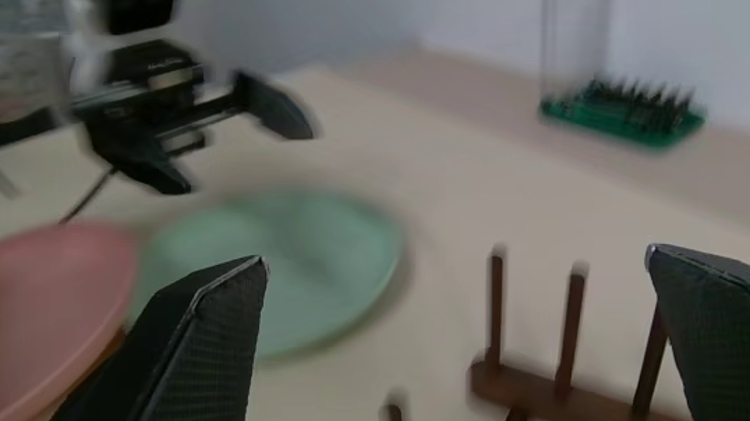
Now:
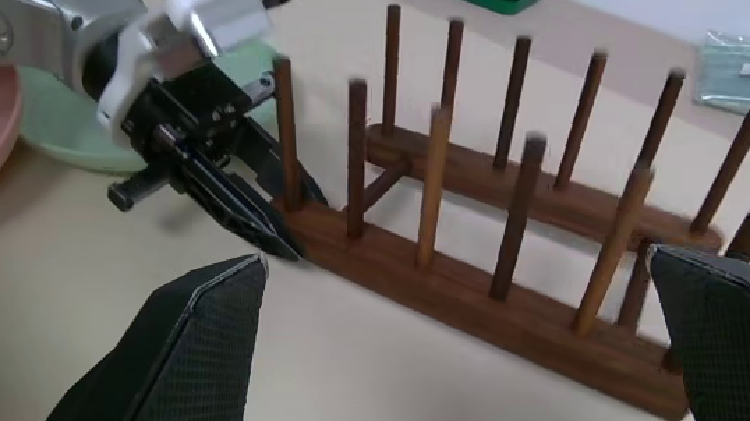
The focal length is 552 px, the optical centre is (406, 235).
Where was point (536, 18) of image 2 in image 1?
[693, 154]
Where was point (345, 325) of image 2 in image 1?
out of view
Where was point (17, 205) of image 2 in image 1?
hidden
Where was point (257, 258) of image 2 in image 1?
on the gripper
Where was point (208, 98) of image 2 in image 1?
moved
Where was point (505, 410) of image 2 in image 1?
out of view
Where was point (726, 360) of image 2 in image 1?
on the gripper
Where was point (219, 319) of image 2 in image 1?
on the gripper
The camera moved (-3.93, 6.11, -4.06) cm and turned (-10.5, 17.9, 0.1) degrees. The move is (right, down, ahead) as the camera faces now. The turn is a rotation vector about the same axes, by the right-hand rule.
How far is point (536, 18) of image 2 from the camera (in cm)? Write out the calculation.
Match in image 1: (693, 154)
Lens distortion: small
With the camera's turn undone = (693, 154) rotated by (10.5, -17.9, -0.1) degrees = (506, 60)
Disparity in y = 60 - 18 = 42 px
Pixels from centre = 60 - 235 = -175 px
Depth = (focal length * move down - pixels from centre * move ahead) / disparity = (552 * 6.11 - (-175) * (-4.06)) / 42 = (3372.72 - 710.5) / 42 = 2662.22 / 42 = 63.4 cm
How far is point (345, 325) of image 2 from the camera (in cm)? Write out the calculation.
Match in image 1: out of view, so can't triangulate
Estimated depth ≈ 27.3 cm
